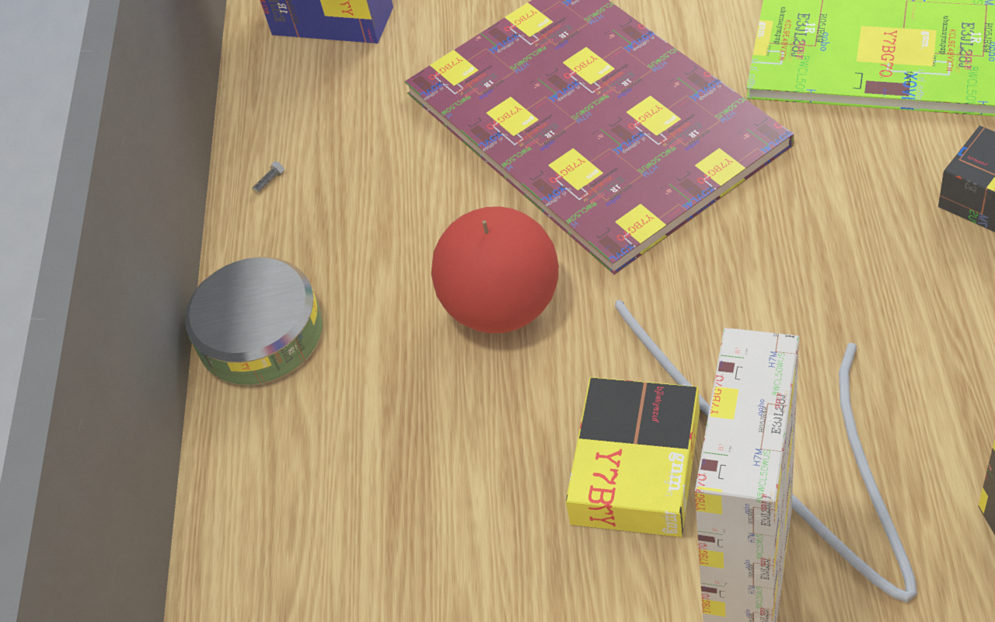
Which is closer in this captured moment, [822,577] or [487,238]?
[822,577]

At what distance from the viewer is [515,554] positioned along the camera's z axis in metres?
0.858

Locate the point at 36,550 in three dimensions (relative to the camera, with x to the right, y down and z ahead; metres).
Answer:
(-0.218, 0.113, 0.696)

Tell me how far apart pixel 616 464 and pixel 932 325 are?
224 millimetres

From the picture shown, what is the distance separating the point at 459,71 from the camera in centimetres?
108.7

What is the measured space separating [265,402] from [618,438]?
23.6cm

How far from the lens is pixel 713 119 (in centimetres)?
102.4

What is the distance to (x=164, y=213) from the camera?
3.144 ft

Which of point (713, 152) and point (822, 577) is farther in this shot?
point (713, 152)

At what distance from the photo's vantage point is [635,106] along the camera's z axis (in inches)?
41.00

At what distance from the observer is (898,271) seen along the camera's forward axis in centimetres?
94.0

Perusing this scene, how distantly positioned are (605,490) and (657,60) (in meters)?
0.366

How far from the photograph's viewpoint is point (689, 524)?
854 mm

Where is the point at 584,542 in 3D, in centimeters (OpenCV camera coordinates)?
(5.0, 13.4, 85.7)

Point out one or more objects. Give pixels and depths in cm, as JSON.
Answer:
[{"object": "book", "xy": [598, 123], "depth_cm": 103.6}, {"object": "box", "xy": [747, 476], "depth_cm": 66.7}]

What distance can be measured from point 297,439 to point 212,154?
0.880 ft

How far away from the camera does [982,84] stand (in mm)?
1011

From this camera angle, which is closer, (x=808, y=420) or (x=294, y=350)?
(x=808, y=420)
